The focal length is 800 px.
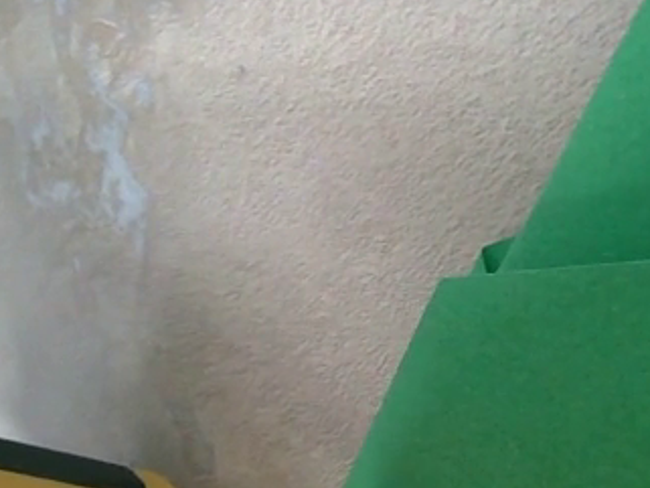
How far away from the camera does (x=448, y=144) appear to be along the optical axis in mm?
88

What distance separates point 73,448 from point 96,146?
0.067 m

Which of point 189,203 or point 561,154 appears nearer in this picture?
point 561,154

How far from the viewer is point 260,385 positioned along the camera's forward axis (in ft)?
0.389

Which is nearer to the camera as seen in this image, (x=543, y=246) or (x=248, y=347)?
(x=543, y=246)

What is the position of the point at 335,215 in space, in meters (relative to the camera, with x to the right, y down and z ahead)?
(0.001, -0.003, 0.102)

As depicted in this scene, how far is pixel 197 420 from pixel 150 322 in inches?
0.72

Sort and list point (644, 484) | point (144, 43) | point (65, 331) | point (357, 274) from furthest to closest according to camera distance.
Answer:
point (65, 331), point (144, 43), point (357, 274), point (644, 484)

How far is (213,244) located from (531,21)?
0.060 m

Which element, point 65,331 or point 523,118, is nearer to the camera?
point 523,118

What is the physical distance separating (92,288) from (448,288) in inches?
3.52

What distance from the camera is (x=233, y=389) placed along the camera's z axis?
0.406ft

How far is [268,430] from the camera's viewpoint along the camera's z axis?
120mm

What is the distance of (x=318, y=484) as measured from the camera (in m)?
0.114

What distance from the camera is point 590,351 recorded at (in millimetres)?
69

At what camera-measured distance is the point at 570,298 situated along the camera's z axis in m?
0.069

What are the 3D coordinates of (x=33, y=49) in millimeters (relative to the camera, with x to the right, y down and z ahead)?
(-51, -34, 145)

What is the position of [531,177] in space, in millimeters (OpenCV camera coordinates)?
(21, -7, 81)

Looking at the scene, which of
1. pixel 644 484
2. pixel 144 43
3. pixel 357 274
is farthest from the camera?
pixel 144 43

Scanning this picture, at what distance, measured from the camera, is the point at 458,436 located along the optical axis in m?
0.080

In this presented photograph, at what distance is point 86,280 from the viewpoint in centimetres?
14.9

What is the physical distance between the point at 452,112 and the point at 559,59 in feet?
0.045
